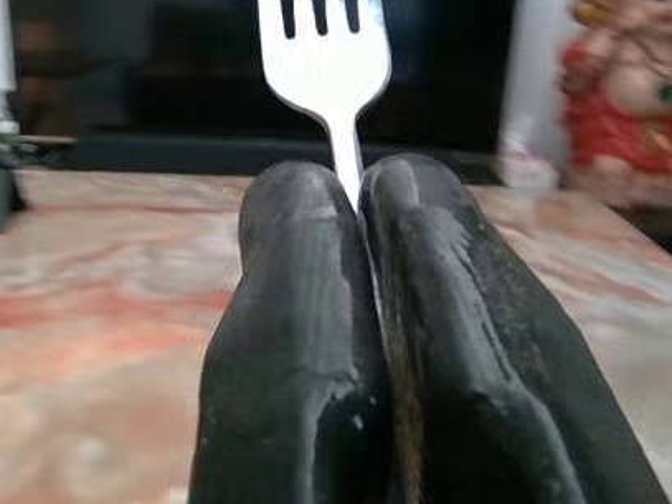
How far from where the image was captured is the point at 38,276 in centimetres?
56.2

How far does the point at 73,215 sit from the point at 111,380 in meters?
0.35

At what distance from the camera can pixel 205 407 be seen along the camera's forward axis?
7.8 centimetres

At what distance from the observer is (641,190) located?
4.630 ft

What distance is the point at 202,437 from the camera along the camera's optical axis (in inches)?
3.12

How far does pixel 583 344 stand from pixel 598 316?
515mm

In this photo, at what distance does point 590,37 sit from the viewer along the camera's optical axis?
138.0 cm

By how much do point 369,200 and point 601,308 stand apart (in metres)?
0.54

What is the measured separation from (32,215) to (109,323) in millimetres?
291

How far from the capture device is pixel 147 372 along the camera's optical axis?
0.44 meters

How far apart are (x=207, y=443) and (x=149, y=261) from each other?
21.66 inches

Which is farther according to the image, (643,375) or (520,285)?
(643,375)

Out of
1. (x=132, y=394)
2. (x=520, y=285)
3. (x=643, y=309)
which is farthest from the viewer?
(x=643, y=309)

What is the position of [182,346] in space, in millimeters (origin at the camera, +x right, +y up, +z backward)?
(-112, -67, -471)

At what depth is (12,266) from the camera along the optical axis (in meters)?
0.58

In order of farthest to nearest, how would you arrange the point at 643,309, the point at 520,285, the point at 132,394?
1. the point at 643,309
2. the point at 132,394
3. the point at 520,285

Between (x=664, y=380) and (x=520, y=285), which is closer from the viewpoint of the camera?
(x=520, y=285)

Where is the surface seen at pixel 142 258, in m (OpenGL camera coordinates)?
(-0.184, -0.006, -0.612)

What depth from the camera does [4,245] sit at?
626 millimetres

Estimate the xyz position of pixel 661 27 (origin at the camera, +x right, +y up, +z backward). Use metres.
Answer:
(0.659, 0.459, -1.371)

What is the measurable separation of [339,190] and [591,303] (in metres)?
0.54

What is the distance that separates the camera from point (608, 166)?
4.676 feet
